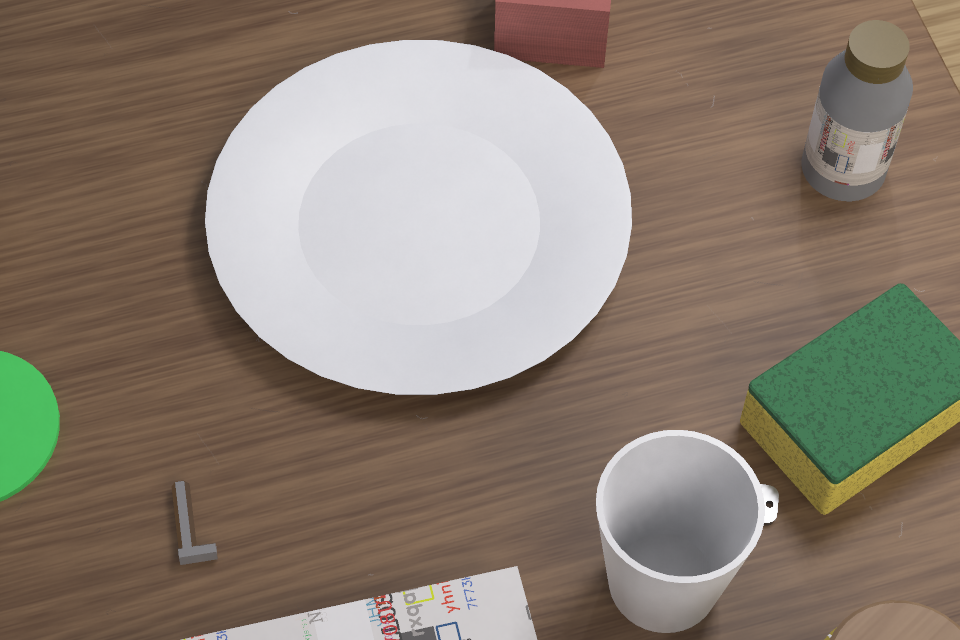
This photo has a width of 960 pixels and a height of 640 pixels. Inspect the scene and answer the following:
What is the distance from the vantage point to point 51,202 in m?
1.077

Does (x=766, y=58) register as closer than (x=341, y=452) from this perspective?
No

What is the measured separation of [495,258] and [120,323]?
0.642 feet

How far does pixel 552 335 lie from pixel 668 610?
16.7 centimetres

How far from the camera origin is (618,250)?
1.046 m

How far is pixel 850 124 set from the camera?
1027 millimetres

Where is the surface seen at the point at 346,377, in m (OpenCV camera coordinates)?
(-0.066, 0.028, 1.006)

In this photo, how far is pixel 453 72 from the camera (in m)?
1.108

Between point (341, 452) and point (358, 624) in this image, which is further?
point (341, 452)

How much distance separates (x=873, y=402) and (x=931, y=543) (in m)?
0.075

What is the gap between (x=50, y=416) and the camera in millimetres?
1007

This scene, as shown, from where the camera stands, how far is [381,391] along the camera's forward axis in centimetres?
100.2

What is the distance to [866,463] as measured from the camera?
962mm

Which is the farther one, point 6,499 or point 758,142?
point 758,142

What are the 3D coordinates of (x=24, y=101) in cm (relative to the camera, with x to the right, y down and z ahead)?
(-24.9, -11.9, 111.1)

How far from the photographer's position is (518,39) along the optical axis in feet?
3.653

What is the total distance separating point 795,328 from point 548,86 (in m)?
0.190
